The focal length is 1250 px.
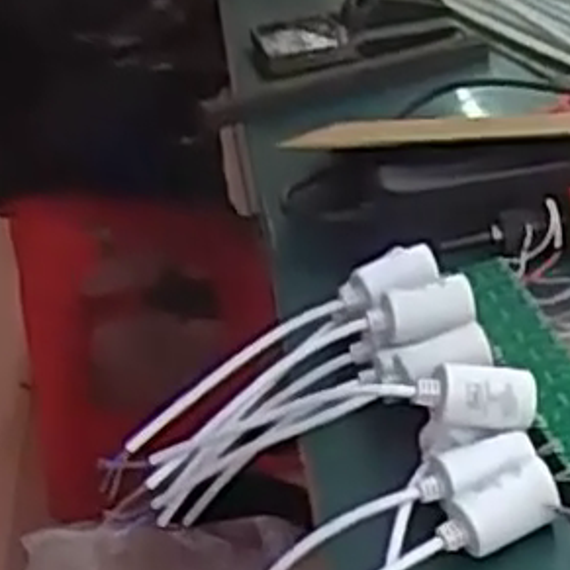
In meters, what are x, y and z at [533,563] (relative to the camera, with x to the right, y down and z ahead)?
(0.109, 0.122, 0.538)

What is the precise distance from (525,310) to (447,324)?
73 mm

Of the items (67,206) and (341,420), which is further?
(67,206)

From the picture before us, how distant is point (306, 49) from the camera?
1.151 m

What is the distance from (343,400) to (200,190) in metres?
1.158

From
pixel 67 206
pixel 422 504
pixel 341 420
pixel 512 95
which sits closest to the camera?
pixel 422 504

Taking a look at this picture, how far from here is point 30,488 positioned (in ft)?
7.192

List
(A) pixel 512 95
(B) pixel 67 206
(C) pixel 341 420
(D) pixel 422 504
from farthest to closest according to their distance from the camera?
(B) pixel 67 206 → (A) pixel 512 95 → (C) pixel 341 420 → (D) pixel 422 504

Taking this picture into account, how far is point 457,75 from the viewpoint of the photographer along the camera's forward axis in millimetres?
1056

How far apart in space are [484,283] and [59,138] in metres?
1.210

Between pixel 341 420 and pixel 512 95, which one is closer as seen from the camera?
pixel 341 420

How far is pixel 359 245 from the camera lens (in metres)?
0.749

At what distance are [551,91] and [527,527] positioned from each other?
0.543 m

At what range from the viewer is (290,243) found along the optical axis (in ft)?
2.561

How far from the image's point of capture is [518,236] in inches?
30.20

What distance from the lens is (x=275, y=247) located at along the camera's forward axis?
78.0 centimetres

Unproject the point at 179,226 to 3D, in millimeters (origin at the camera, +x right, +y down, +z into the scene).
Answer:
(-147, -81, 1778)

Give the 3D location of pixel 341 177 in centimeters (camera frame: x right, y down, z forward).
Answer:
(3.8, -7.1, 84.2)

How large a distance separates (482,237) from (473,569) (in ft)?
0.923

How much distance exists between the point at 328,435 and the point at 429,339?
7.1cm

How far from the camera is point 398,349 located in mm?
632

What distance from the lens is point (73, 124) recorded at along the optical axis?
1.793 m
